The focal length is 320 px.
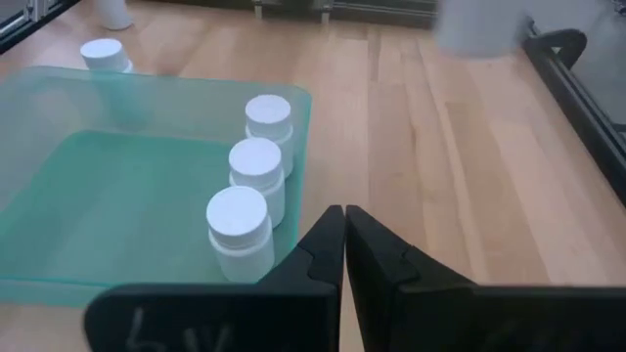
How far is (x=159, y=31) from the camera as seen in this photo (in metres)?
0.463

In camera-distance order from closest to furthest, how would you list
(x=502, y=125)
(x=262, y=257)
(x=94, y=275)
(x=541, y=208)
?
(x=262, y=257) → (x=94, y=275) → (x=541, y=208) → (x=502, y=125)

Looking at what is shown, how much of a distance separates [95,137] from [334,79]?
27.5 centimetres

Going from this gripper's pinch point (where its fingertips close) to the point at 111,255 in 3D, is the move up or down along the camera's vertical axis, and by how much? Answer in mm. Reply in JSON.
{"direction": "down", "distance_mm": 40}

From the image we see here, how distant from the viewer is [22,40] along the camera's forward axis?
0.428 metres

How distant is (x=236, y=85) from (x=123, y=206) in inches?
5.55

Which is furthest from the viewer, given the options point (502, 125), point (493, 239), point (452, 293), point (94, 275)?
point (502, 125)

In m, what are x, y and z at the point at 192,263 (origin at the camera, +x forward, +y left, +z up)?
(0.237, 0.091, -0.064)

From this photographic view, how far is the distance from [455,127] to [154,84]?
314 millimetres

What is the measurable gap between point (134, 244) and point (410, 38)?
466mm

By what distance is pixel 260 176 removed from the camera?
0.209 meters

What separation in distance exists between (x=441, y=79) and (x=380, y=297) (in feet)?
1.359

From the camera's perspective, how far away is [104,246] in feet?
0.793

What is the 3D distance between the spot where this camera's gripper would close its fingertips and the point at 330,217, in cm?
1.7

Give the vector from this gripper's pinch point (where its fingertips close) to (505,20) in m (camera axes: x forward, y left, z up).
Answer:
(0.043, -0.083, 0.096)

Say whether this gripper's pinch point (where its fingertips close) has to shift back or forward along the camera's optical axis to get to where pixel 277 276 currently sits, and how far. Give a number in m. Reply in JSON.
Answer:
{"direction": "back", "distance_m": 0.048}

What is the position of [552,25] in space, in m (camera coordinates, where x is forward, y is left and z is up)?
(0.470, -0.360, 0.231)

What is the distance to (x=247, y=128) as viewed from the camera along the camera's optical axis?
0.253 metres

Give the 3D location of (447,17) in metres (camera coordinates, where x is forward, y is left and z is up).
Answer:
(0.160, -0.069, 0.083)

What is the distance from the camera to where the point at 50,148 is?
0.980 ft

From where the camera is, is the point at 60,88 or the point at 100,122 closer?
the point at 60,88

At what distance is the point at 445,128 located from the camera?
0.355 meters

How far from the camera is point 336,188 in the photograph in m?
0.291

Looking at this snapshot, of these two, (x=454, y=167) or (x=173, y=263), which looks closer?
(x=173, y=263)

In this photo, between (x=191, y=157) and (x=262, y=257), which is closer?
(x=262, y=257)

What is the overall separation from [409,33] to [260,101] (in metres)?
0.359

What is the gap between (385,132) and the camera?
344 millimetres
